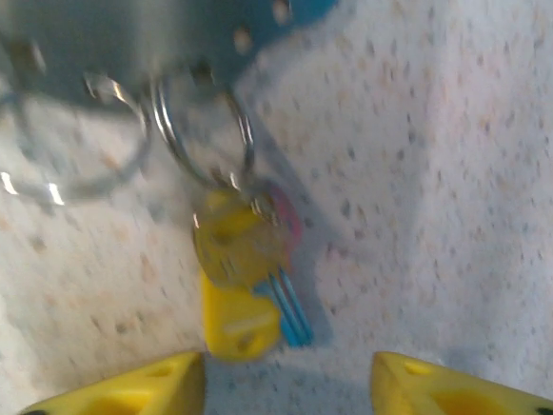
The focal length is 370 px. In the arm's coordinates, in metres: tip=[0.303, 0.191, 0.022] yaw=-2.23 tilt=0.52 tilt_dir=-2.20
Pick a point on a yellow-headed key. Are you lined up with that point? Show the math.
Yellow-headed key: at (233, 318)
Going straight down, the gripper lands at: (269, 346)
Error right in the image ≈ -0.010 m
Error up in the image ≈ 0.014 m
Image right, in the arm's axes = (cos(yaw), sin(yaw)) = (cos(-2.23), sin(-2.23)) = (-0.612, -0.790)
Image up, in the arm's axes = (-sin(yaw), cos(yaw)) = (0.790, -0.612)
Move = error right · image right + error up · image up = -0.010 · (-0.612, -0.790) + 0.014 · (0.790, -0.612) = (0.017, -0.001) m
Goal = tip + move = (0.303, 0.191) + (0.017, -0.001) = (0.320, 0.190) m
Distance to move = √(0.017² + (-0.001)²) = 0.017 m
Lined up (within 0.02 m)? 0.017 < 0.02, so yes
